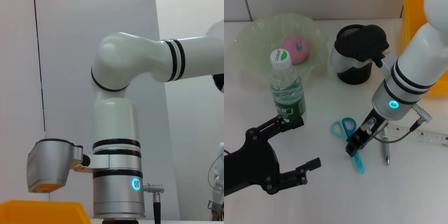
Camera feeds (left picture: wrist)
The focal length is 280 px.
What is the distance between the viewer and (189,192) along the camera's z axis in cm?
253.8

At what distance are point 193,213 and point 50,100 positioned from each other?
2.048 metres

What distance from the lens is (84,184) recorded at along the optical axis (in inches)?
35.32

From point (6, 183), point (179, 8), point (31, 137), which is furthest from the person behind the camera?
point (179, 8)

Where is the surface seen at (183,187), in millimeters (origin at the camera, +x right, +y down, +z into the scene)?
(624, 661, 2547)

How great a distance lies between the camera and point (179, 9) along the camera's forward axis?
245.1cm

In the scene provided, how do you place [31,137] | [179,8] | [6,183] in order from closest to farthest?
[6,183], [31,137], [179,8]

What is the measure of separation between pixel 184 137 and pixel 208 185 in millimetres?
456

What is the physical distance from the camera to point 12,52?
2.617ft

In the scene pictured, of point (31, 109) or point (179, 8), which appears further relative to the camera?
point (179, 8)

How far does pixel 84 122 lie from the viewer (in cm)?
91.2

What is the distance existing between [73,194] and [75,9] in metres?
0.603

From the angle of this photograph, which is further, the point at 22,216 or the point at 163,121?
the point at 163,121

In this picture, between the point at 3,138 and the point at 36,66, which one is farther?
the point at 36,66

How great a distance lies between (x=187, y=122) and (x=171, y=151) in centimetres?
178.5

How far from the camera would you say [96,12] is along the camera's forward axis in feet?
3.012

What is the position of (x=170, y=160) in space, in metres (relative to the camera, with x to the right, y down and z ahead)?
(0.169, 0.142, 0.846)

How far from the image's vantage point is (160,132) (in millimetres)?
858

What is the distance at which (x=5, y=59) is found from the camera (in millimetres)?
760

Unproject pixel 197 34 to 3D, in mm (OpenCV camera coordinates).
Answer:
(709, -648, 2440)

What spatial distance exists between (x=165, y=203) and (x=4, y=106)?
52.7 centimetres

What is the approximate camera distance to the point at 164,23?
8.095 feet

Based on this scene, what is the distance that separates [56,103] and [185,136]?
1.841m
